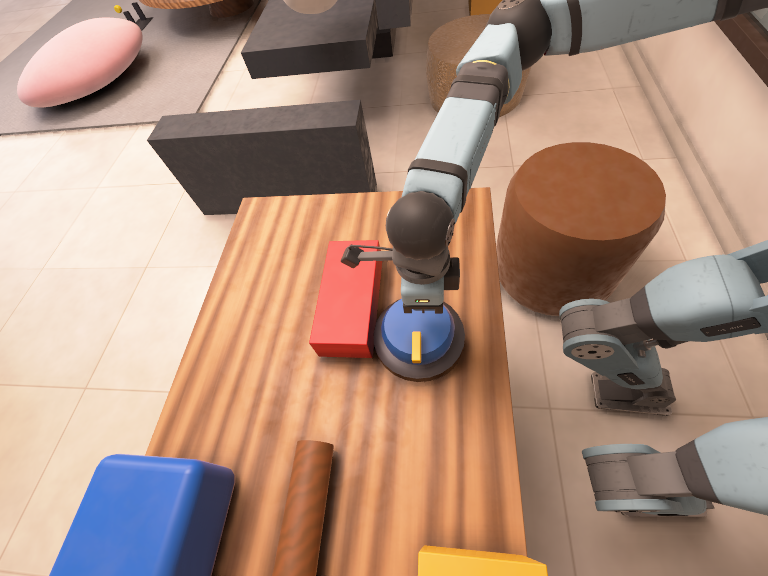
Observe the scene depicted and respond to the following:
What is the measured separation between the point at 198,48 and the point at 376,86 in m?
1.756

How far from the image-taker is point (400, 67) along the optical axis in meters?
2.600

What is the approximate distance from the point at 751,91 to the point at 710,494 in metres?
1.583

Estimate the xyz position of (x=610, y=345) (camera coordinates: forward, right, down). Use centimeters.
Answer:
(88.2, 53.6, 13.6)

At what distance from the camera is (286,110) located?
1.632 m

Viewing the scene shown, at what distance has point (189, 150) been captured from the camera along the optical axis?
1682 millimetres

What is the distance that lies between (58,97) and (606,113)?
3.610m

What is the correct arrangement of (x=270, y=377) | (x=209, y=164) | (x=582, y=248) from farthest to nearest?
(x=209, y=164)
(x=582, y=248)
(x=270, y=377)

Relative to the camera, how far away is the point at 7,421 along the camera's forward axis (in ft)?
5.061

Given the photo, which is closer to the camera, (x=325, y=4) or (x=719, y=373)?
(x=719, y=373)

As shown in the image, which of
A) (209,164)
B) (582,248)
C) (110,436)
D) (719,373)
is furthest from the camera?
(209,164)

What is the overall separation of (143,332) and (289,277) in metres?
1.295

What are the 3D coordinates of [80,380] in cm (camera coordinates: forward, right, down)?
(160.1, -130.2, 39.7)

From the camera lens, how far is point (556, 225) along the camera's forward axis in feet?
3.690

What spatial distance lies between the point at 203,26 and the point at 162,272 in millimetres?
2771

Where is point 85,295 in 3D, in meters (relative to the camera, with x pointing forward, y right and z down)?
(1.856, -1.485, 0.037)

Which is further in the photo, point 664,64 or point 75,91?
point 75,91

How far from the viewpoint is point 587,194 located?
3.847ft

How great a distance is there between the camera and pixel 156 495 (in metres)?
0.471

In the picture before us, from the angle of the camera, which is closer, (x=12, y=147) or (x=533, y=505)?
(x=533, y=505)

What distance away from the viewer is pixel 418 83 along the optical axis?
246.5 centimetres

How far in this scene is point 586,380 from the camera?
132.7 cm

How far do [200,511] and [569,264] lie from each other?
112.5 centimetres
